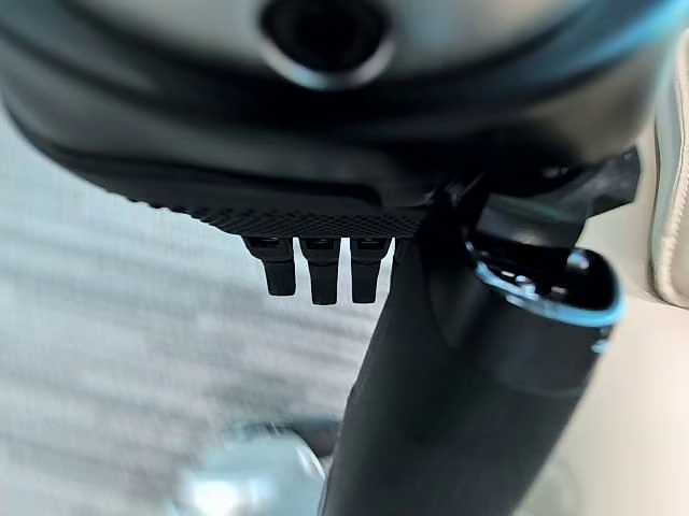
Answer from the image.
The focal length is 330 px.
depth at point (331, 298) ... 165 millimeters
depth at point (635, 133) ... 61 millimeters
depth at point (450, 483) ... 79 millimeters
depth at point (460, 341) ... 65 millimeters
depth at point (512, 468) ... 77 millimeters
